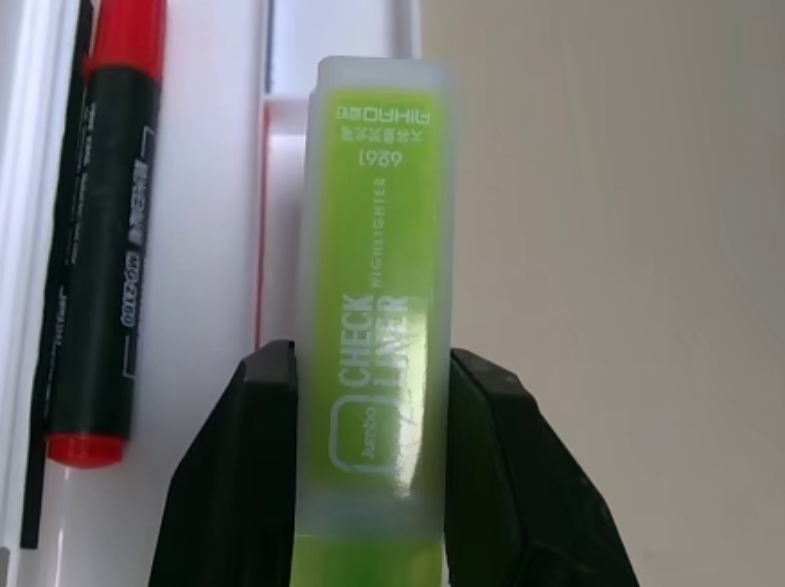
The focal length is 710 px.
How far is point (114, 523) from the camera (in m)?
0.158
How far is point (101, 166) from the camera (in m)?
0.165
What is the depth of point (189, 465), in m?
0.088
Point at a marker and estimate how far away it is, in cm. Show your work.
Location: (97, 302)
Opposite edges: (73, 214), (146, 220)
Span in pixels = sqrt((146 - 73)^2 + (220 - 214)^2) = 73 px
Physical span ≈ 1.6 cm
Distance = focal length * physical span / span in pixels = 710 * 1.6 / 73 = 15.6 cm
